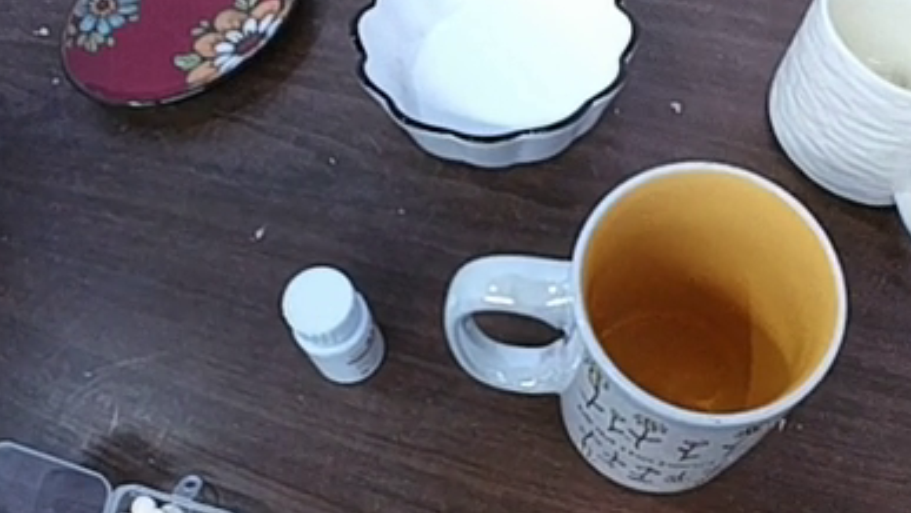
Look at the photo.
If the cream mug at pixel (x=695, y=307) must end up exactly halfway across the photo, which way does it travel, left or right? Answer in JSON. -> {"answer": "left"}
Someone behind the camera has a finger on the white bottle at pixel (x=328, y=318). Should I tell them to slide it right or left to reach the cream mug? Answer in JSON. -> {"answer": "right"}
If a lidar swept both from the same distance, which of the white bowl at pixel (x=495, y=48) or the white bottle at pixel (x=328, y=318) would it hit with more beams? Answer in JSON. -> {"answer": "the white bowl"}
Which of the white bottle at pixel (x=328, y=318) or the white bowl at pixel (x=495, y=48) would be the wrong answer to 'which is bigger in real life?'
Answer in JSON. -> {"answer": "the white bottle"}
